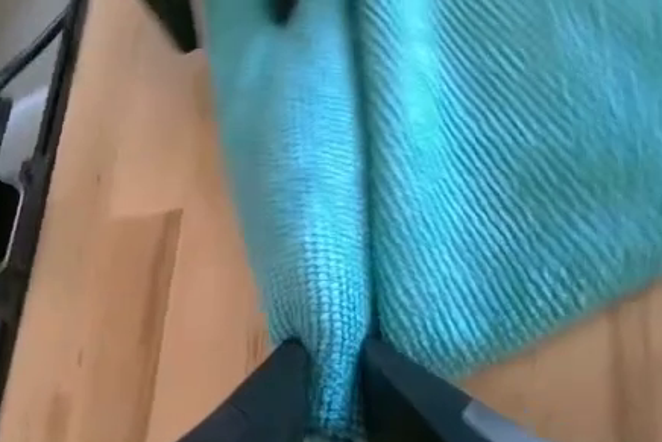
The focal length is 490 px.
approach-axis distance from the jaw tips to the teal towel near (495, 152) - 1.2 cm.
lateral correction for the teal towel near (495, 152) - Right.
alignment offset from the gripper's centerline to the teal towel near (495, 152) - Right: 3.5 cm, then up: 4.4 cm.
